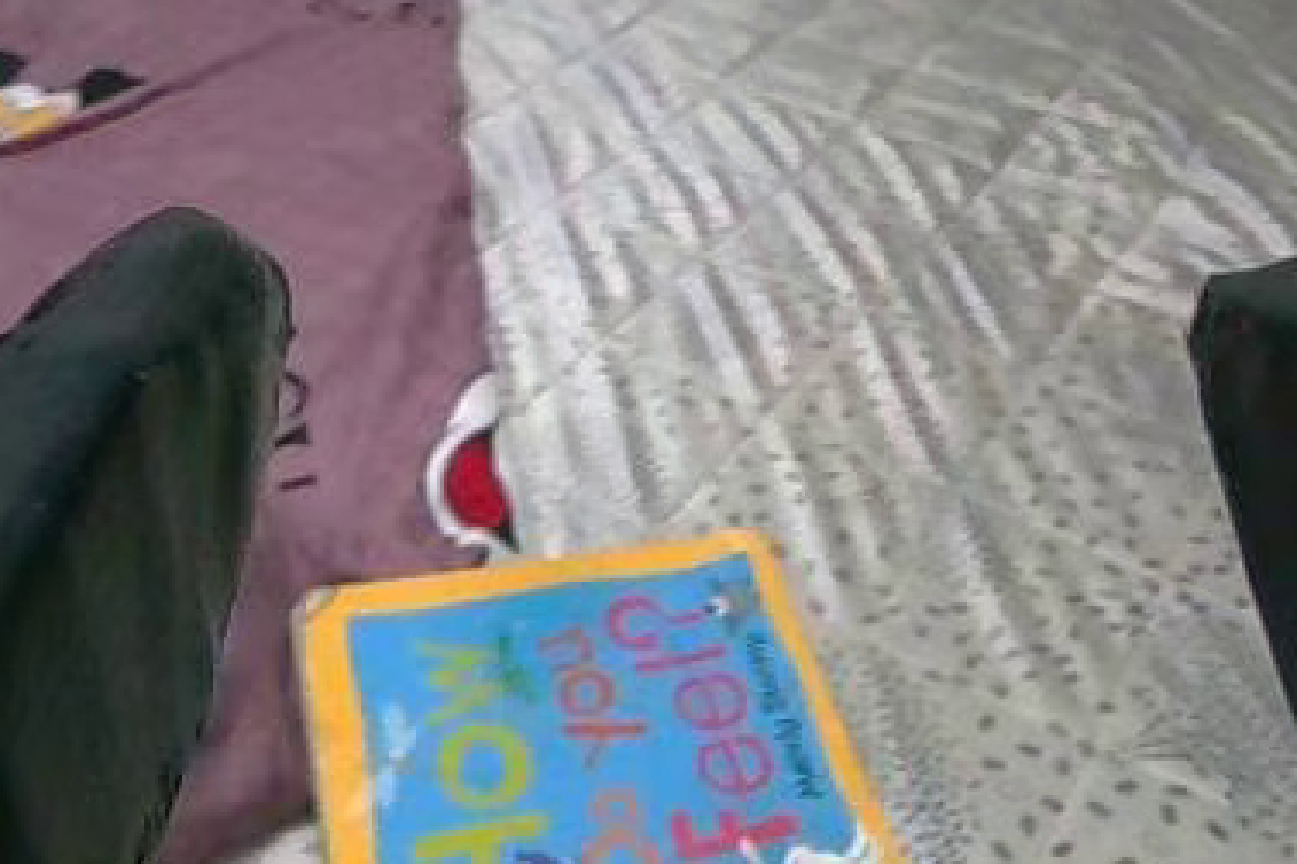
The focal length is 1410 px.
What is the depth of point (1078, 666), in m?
0.542
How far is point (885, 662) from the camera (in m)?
0.535
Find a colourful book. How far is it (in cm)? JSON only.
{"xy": [603, 810], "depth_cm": 46.2}
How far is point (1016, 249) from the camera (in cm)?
78.0
